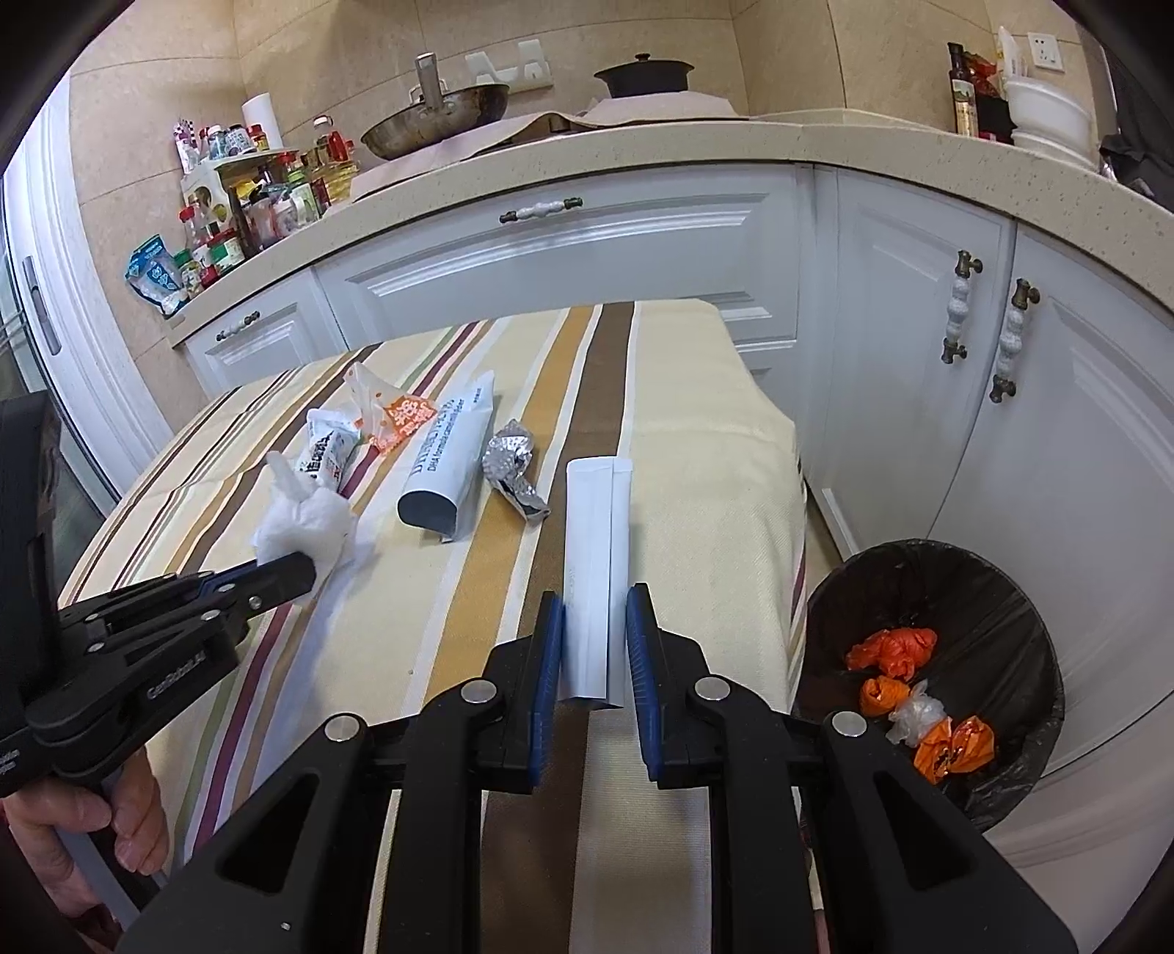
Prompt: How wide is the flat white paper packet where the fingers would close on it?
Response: 1.9 centimetres

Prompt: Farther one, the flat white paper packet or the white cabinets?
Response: the white cabinets

